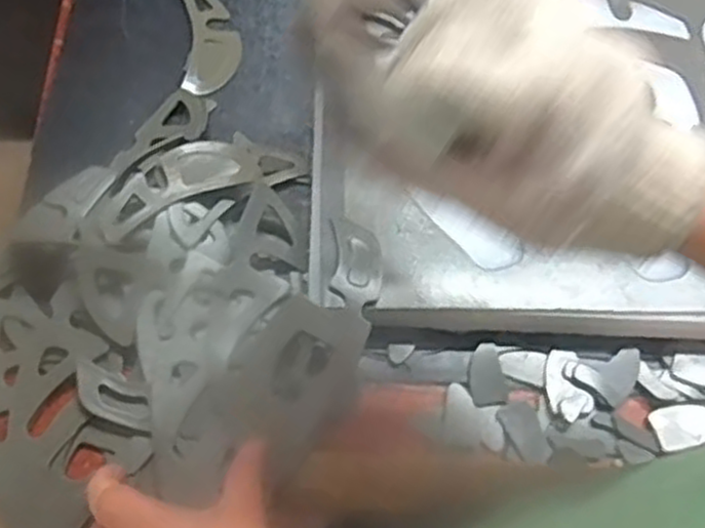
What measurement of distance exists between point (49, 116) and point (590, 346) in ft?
1.42

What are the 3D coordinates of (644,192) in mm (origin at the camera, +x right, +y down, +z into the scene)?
(107, -26, 298)

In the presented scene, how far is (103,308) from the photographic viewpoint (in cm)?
48.7

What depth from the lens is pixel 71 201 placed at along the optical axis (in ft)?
1.72

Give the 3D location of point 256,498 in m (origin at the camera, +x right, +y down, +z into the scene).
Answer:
(-0.054, 0.128, 0.408)

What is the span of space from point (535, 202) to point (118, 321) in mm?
298

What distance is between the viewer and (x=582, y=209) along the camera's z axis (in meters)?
0.30

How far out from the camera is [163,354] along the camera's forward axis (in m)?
0.48

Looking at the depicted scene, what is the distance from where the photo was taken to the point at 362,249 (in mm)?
504

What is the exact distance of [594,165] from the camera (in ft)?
0.94

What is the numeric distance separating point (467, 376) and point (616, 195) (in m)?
0.23

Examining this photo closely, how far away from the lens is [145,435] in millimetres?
461

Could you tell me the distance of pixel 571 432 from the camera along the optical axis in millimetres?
485

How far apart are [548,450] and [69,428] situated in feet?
0.98

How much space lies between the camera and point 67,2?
63.3 centimetres

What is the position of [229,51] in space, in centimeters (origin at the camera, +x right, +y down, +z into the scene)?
(-10.0, -16.6, 61.4)

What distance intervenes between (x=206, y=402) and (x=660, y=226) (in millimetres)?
290
